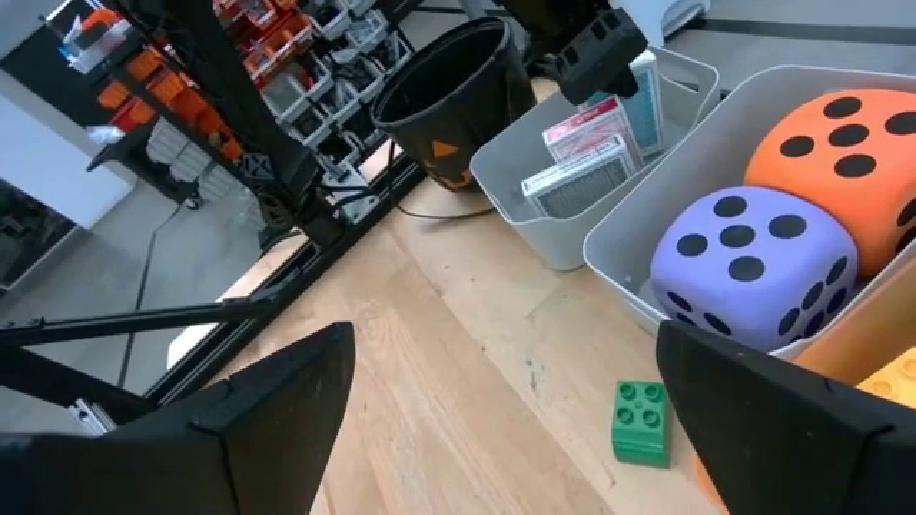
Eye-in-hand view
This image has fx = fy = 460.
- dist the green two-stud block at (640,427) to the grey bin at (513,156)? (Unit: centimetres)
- ~27.8 cm
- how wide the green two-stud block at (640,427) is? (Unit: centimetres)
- Looks like 3.3 cm.
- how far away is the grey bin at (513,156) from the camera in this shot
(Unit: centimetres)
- Depth: 46.1 cm.
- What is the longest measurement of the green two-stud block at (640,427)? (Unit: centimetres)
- Looks like 4.9 cm.
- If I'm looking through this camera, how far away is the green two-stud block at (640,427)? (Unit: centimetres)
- About 28.4 cm.
